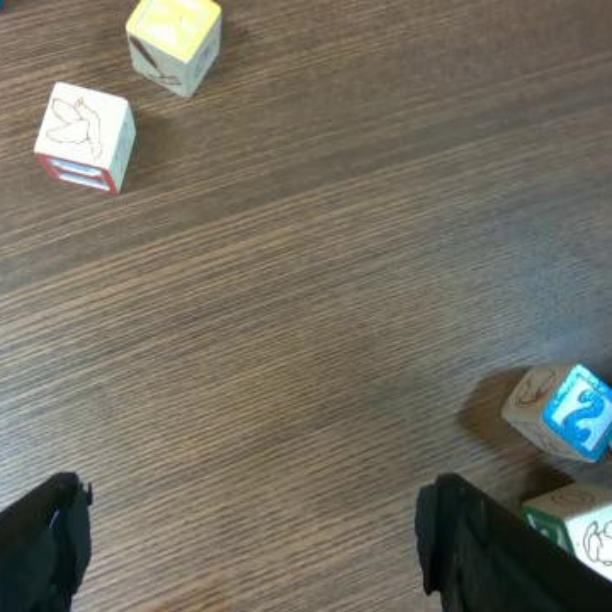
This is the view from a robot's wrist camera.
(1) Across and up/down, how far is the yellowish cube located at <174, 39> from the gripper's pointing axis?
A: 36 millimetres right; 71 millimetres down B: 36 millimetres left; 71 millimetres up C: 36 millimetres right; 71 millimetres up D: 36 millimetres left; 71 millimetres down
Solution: B: 36 millimetres left; 71 millimetres up
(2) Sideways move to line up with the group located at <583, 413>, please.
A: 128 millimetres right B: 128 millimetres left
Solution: A: 128 millimetres right
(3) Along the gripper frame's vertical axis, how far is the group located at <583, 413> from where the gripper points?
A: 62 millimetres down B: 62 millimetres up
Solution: A: 62 millimetres down
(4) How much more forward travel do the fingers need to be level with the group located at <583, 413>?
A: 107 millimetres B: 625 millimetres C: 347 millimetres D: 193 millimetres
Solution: A: 107 millimetres
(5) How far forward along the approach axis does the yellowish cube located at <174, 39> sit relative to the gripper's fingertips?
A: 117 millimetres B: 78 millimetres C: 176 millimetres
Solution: C: 176 millimetres
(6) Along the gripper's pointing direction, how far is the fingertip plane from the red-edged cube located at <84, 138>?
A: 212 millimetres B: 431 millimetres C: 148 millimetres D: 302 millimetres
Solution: C: 148 millimetres
